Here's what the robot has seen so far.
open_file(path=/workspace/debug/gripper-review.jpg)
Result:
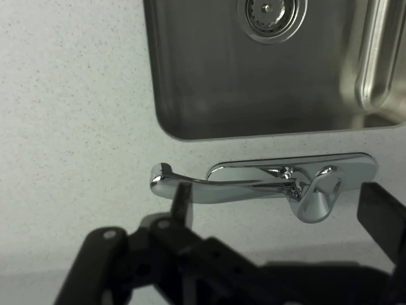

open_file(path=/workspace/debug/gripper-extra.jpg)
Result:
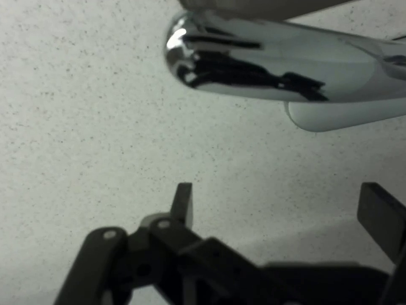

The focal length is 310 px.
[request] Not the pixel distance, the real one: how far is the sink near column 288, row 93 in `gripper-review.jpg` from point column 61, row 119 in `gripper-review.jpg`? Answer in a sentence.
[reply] Point column 61, row 119 in `gripper-review.jpg` lies at a distance from the sink near column 288, row 93 in `gripper-review.jpg` of about 0.368 metres.
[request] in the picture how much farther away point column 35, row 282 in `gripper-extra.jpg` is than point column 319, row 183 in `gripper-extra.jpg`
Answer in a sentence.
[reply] The difference in camera distance, point column 35, row 282 in `gripper-extra.jpg` minus point column 319, row 183 in `gripper-extra.jpg`, is 0.054 metres.
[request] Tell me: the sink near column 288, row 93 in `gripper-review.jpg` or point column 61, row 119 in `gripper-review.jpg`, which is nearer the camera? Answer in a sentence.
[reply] Comparing the sink near column 288, row 93 in `gripper-review.jpg` with point column 61, row 119 in `gripper-review.jpg`, the nearer to the camera is point column 61, row 119 in `gripper-review.jpg`.
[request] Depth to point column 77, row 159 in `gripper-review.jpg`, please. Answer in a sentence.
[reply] As far as I can tell, point column 77, row 159 in `gripper-review.jpg` is 0.430 metres from the camera.
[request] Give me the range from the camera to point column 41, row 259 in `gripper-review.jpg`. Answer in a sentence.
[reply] Point column 41, row 259 in `gripper-review.jpg` is at a depth of 0.502 metres.
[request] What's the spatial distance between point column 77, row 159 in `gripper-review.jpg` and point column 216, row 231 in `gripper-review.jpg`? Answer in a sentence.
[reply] As the crow flies, point column 77, row 159 in `gripper-review.jpg` to point column 216, row 231 in `gripper-review.jpg` is 0.241 metres.
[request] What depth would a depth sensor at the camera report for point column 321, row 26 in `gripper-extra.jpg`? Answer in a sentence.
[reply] The camera sees point column 321, row 26 in `gripper-extra.jpg` at a depth of 0.228 metres.
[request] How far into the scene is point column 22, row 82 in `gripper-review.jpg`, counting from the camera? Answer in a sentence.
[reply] The distance between the lens and point column 22, row 82 in `gripper-review.jpg` is 0.379 metres.
